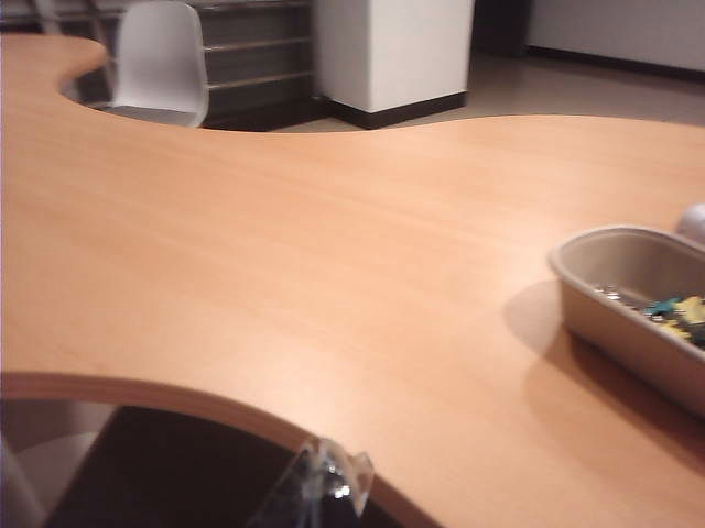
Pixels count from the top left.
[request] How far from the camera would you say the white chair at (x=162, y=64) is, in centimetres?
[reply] 177.3 centimetres
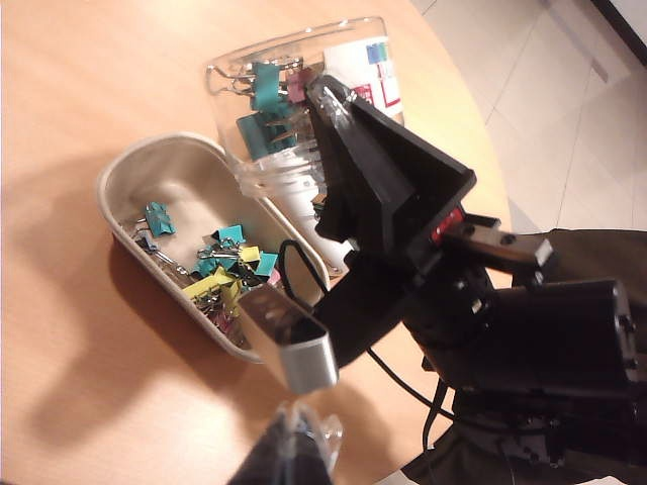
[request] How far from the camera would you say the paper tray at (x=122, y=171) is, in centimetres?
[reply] 32.6 centimetres
